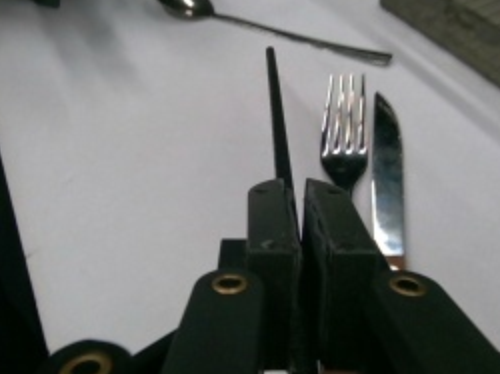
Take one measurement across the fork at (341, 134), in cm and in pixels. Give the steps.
Physical size: about 2.2 cm
Edge pixels: (323, 134), (365, 134)
Apparent size = 365 - 323 = 42 px
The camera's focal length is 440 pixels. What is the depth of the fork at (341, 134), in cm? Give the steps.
Depth = focal length * physical size / apparent size = 440 * 2.2 / 42 = 23.0 cm
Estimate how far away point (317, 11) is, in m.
0.31
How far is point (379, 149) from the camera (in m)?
0.22
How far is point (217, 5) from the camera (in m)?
0.33
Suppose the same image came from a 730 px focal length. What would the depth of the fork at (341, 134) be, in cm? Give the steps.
Depth = focal length * physical size / apparent size = 730 * 2.2 / 42 = 38.2 cm
